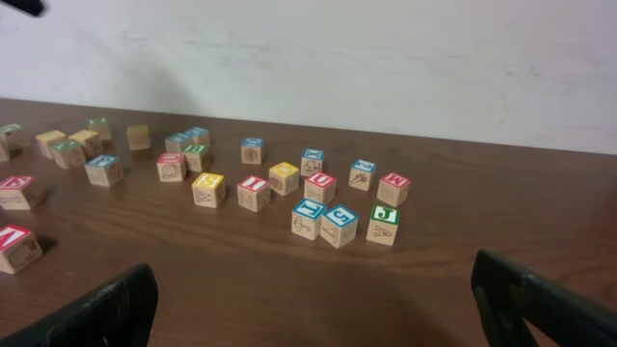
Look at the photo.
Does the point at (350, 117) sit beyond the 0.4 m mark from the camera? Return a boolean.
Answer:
True
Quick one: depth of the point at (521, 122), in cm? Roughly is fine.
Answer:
57 cm
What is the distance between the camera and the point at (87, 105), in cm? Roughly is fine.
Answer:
67 cm
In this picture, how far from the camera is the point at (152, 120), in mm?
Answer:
613 mm
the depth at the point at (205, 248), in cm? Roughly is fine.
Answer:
33 cm
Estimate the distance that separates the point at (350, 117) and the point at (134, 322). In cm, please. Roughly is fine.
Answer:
56 cm
